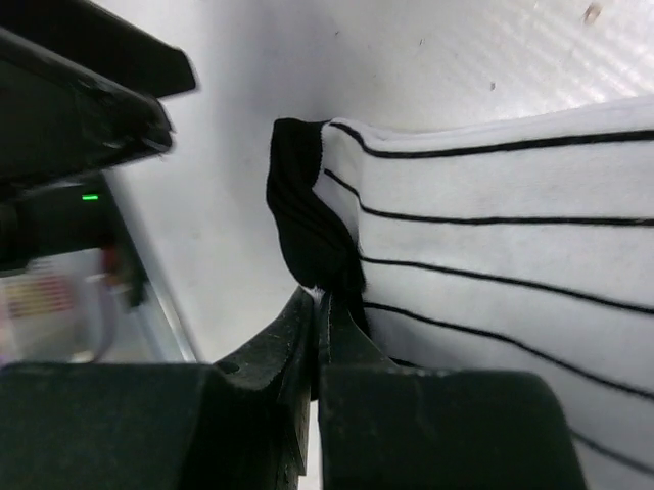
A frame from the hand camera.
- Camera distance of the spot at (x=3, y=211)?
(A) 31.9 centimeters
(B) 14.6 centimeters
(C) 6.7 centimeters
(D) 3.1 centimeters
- (A)
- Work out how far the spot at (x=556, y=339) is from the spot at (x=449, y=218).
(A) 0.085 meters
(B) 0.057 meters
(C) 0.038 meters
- (C)
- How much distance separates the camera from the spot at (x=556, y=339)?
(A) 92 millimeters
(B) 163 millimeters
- (A)
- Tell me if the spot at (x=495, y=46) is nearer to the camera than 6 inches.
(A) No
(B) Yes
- (B)
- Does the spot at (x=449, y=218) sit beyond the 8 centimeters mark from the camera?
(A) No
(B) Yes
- (B)
